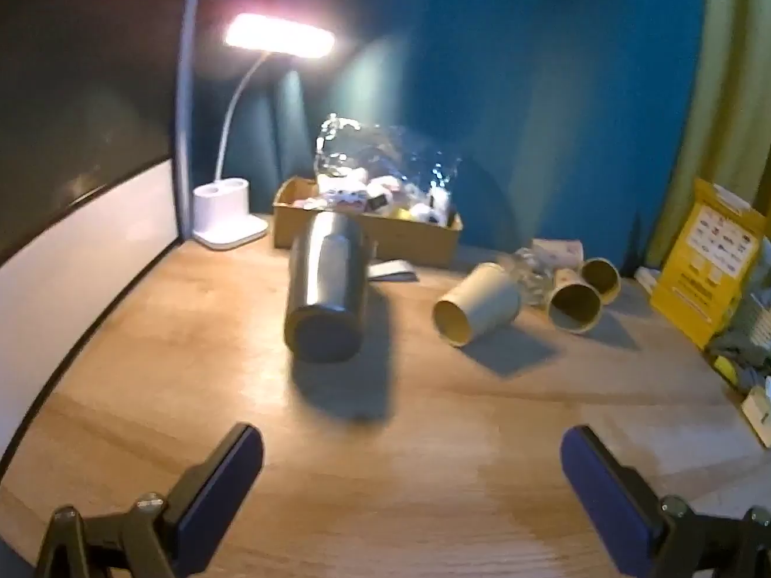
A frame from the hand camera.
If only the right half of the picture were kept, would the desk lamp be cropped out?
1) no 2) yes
2) yes
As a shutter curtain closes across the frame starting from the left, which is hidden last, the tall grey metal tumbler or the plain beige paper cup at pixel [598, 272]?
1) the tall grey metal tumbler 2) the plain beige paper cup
2) the plain beige paper cup
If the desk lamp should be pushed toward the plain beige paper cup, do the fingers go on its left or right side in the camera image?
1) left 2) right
1) left
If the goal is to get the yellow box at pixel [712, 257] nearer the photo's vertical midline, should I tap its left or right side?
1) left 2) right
2) right
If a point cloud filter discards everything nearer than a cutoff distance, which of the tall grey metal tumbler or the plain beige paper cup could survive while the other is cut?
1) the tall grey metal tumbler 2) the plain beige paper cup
2) the plain beige paper cup
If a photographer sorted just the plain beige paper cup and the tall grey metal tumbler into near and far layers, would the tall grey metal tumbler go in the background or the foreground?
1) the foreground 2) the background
1) the foreground
